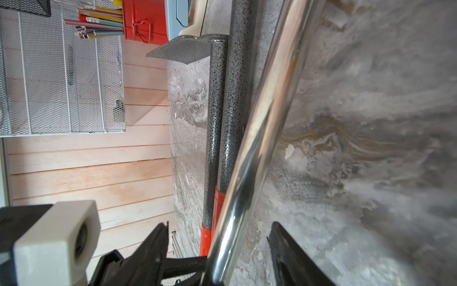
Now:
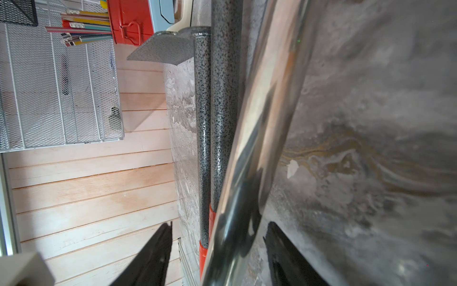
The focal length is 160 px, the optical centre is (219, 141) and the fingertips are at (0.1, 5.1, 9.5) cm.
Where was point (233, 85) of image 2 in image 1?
[244, 84]
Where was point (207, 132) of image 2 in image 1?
[217, 123]
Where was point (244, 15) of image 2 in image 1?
[256, 28]
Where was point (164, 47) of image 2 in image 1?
[183, 48]
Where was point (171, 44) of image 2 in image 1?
[189, 46]
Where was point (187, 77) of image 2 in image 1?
[194, 76]
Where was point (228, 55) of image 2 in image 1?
[242, 59]
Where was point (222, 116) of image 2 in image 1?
[233, 108]
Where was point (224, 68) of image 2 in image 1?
[238, 70]
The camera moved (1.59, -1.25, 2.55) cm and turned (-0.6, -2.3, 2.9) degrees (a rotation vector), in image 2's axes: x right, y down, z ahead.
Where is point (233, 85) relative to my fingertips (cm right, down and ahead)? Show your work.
In image 1: (244, 84)
Lens distortion: small
With the camera's turn undone = (244, 84) rotated by (0.6, 2.3, -2.9) degrees = (248, 80)
Disparity in x = 248 - 233 = 15 px
Pixels from centre = 248 - 219 = 29 px
Depth = (focal length * move right - pixels from centre * move ahead) / disparity = (160 * 1.59 - 29 * 2.55) / 15 = (254.4 - 73.95) / 15 = 180.45 / 15 = 12.0 cm
Right of the camera ~ 1.1 cm
Down from the camera ~ -3.9 cm
Offset = (right, down, depth) - fingertips = (1.1, -3.9, 12.0) - (0.1, 5.1, 9.5) = (1.0, -9.0, 2.5) cm
Between the fingers? no
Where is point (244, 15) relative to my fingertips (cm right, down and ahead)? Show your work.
In image 1: (256, 28)
Lens distortion: small, but non-square pixels can throw off triangulation
Depth ~ 12.2 cm
Right of the camera ~ 2.0 cm
Down from the camera ~ -9.0 cm
Offset = (right, down, depth) - fingertips = (2.0, -9.0, 12.2) - (0.1, 5.1, 9.5) = (1.9, -14.1, 2.7) cm
Between the fingers? no
